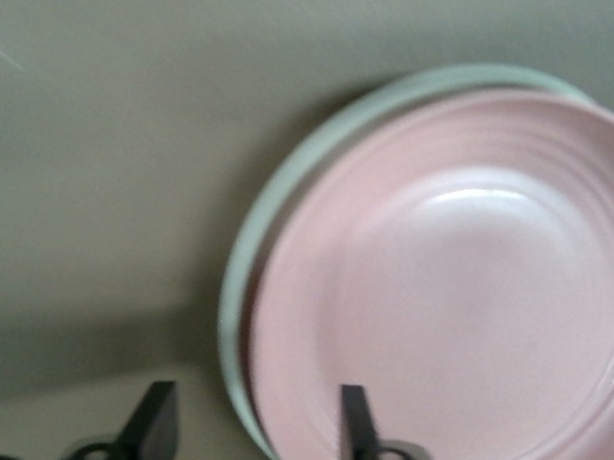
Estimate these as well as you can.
Q1. depth of the spot at (129,136)
(in metres)
A1. It's 0.192 m away.

Q2. Kindly provide the distance between the spot at (484,308) and the spot at (549,120). (in metres)
A2. 0.082 m or so.

Q3. please estimate depth for the spot at (289,401)
(in metres)
A3. Close to 0.216 m.

Q4. In this photo, does the spot at (567,301) lie less than 0.35 m from the point the shot was taken from? (Y/N)
A4. Y.

Q5. Please compute the straight-line distance between the spot at (567,301) and the spot at (289,401). (in metres)
A5. Estimated: 0.130 m.

